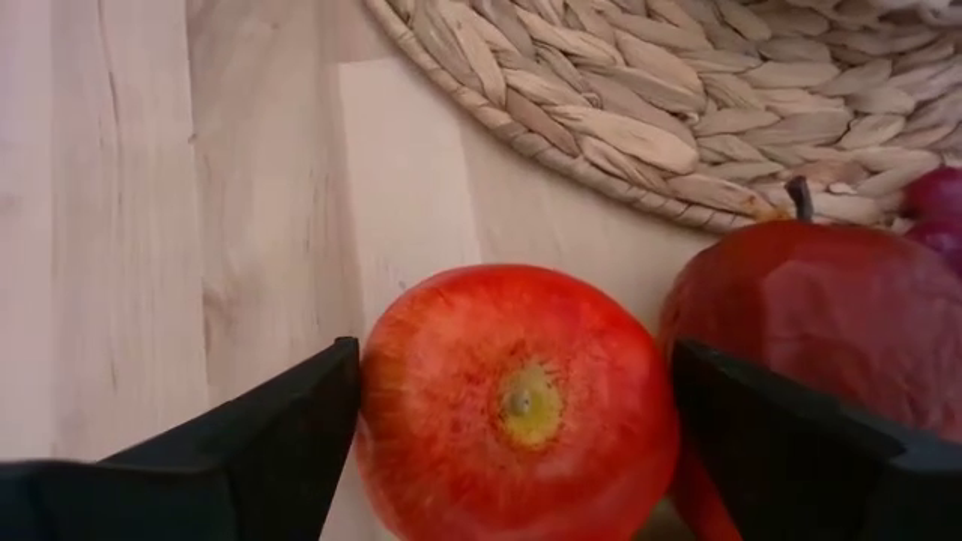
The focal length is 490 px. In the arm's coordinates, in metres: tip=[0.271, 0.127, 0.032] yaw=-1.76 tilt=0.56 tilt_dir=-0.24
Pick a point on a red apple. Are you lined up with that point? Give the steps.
Red apple: at (519, 423)
Going straight down, the gripper lands at: (524, 356)
Error right in the image ≈ -0.002 m
Error up in the image ≈ -0.014 m
Image right, in the arm's axes = (cos(yaw), sin(yaw)) = (cos(-1.76), sin(-1.76)) = (-0.188, -0.982)
Image up, in the arm's axes = (-sin(yaw), cos(yaw)) = (0.982, -0.188)
Move = error right × image right + error up × image up = -0.002 × (-0.188, -0.982) + (-0.014) × (0.982, -0.188) = (-0.013, 0.005) m
Target = tip + move = (0.271, 0.127) + (-0.013, 0.005) = (0.258, 0.132) m
Length of the move = √((-0.013)² + 0.005²) = 0.014 m
Lined up (within 0.02 m)? 0.014 < 0.02, so yes
